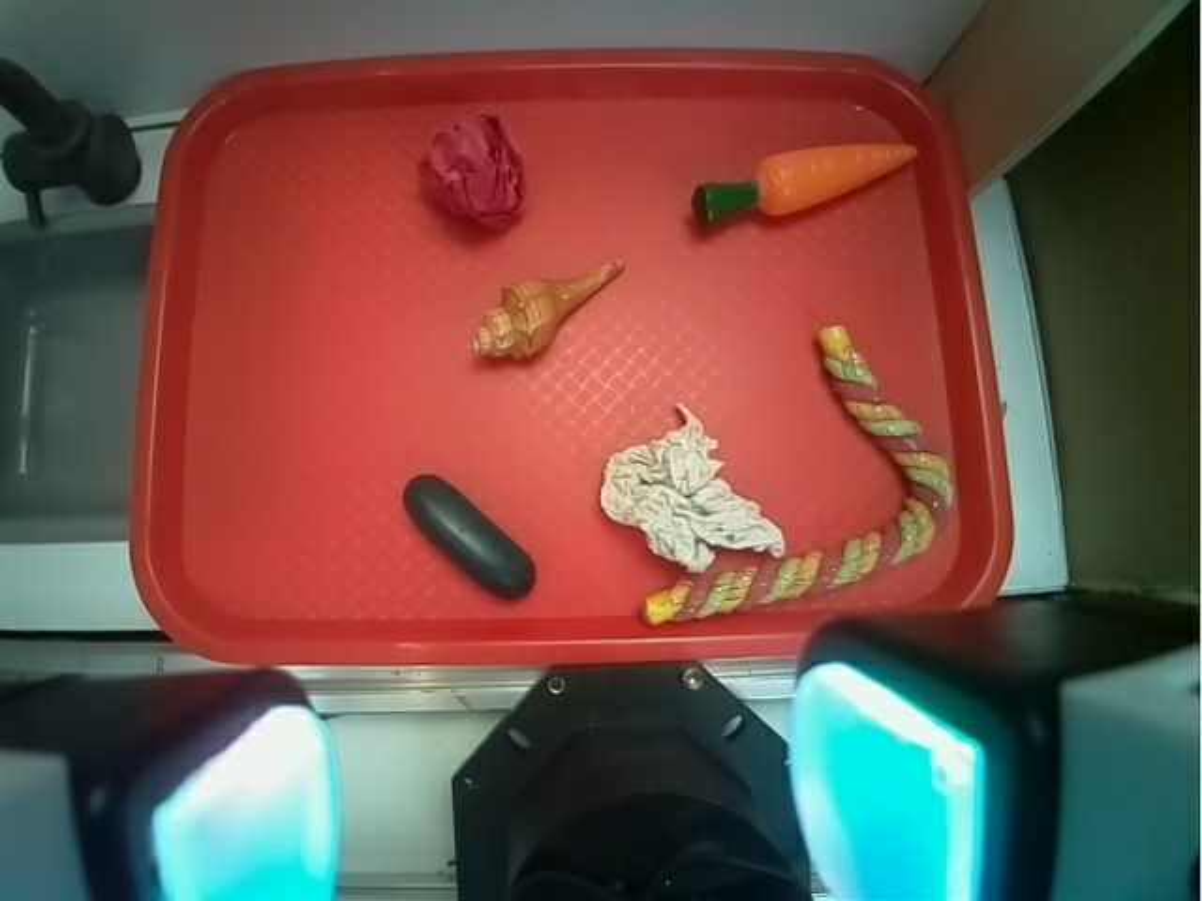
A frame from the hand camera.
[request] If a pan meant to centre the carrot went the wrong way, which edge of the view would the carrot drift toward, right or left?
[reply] Right.
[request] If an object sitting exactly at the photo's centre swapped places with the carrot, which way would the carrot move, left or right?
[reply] Left.
